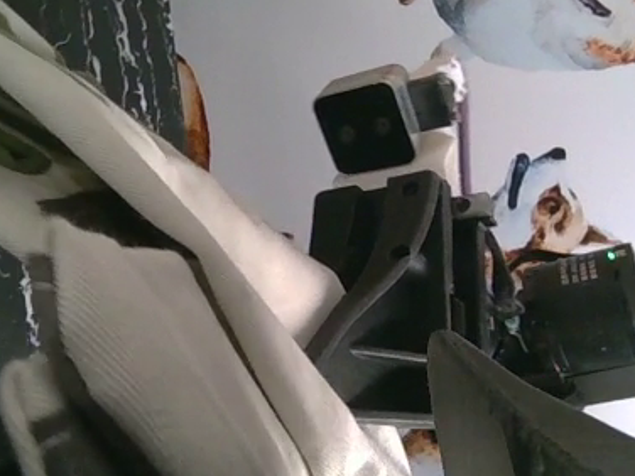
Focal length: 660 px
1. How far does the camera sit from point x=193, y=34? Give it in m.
0.827
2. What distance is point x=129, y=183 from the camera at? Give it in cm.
12.8
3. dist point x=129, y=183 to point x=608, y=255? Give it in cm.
25.1
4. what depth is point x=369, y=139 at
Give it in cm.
30.5
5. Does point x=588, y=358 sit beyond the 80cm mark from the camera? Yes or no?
No.
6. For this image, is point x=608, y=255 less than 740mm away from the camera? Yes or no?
Yes.
